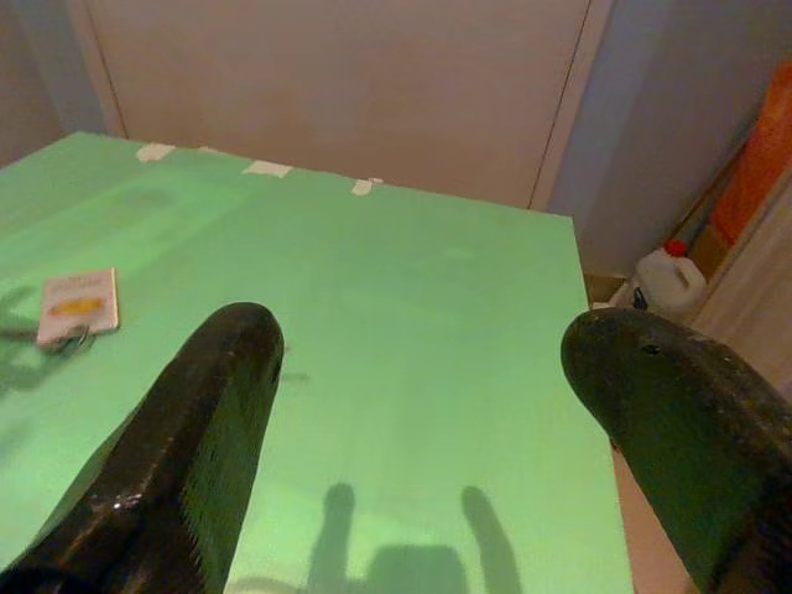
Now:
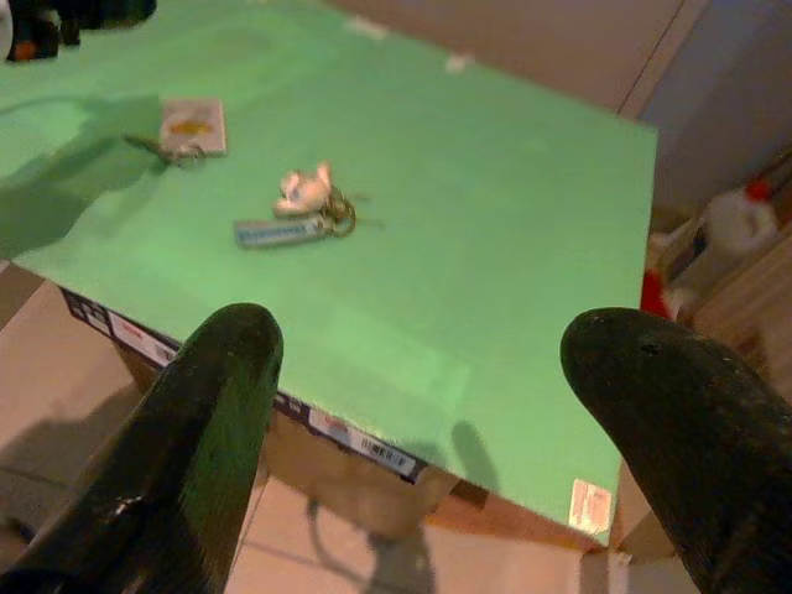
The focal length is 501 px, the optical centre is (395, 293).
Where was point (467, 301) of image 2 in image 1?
[418, 445]
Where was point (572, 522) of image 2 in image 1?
out of view
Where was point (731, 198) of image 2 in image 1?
[655, 257]
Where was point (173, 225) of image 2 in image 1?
[54, 430]
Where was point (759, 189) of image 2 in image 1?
[675, 246]
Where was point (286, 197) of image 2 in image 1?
hidden
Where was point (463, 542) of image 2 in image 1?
out of view
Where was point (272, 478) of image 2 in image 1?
out of view
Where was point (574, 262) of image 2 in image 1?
[526, 371]
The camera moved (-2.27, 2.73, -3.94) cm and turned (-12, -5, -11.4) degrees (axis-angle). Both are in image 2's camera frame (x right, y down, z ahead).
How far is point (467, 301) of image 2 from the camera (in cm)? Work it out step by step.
In image 1: (418, 445)
Lens distortion: small
Without the rotation = (418, 445) rotated by (12, 5, 11.4) degrees = (441, 343)
Disparity in y = 343 - 301 = 42 px
Pixels from centre = 343 - 293 = 50 px
Depth = (focal length * move down - pixels from centre * move ahead) / disparity = (501 * 2.73 - 50 * (-3.94)) / 42 = (1367.73 - (-197)) / 42 = 1564.73 / 42 = 37.3 cm
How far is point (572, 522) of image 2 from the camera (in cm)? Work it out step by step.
In image 1: out of view, so can't triangulate
Estimated depth: about 29.2 cm
